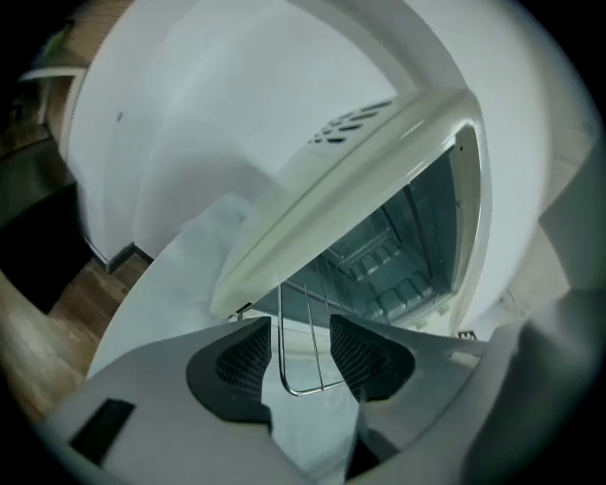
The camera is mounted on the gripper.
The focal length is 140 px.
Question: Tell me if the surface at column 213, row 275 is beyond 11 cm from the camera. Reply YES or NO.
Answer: YES

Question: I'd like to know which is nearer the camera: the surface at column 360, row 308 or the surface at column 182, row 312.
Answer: the surface at column 182, row 312

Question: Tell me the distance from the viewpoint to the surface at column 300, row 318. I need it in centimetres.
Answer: 18.0 cm

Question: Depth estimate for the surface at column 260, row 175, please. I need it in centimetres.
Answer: 39.3 cm

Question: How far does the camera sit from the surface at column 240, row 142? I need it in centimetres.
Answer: 35.1 cm

